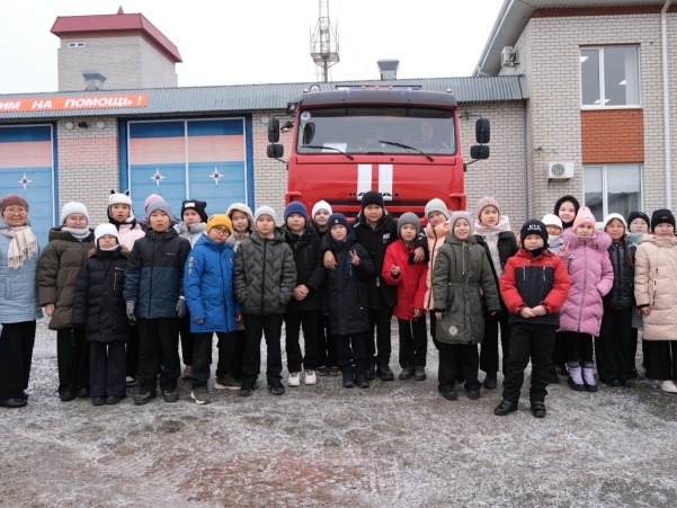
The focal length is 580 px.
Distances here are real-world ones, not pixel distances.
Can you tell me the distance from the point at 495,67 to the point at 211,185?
914 centimetres

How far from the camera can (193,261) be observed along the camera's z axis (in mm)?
4869

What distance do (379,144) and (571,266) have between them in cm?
321

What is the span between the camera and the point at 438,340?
4867 mm

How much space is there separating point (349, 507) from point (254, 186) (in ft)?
42.0

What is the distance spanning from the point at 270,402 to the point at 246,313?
782 millimetres

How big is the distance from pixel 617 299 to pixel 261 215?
324cm

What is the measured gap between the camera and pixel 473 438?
3.94 meters

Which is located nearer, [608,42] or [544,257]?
[544,257]

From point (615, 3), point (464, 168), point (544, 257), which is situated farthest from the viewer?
point (615, 3)

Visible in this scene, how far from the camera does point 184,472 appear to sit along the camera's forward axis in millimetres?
3512

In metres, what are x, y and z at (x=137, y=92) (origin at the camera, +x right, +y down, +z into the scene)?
(-5.13, -4.14, 15.15)

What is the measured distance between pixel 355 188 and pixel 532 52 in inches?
337

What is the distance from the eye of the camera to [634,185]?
13.3 metres

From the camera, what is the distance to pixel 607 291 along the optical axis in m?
4.90

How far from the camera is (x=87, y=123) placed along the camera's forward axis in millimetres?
15334

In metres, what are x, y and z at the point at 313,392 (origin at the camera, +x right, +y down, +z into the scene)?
(-0.21, 1.20, 5.05)

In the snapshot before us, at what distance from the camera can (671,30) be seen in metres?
13.0

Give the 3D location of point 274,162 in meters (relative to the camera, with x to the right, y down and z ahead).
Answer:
(-1.65, -2.36, 15.05)

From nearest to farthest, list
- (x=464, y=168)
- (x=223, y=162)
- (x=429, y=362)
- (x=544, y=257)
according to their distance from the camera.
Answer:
(x=544, y=257) < (x=429, y=362) < (x=464, y=168) < (x=223, y=162)

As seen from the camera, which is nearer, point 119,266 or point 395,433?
point 395,433

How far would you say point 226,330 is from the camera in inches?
195

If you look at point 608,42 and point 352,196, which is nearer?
point 352,196
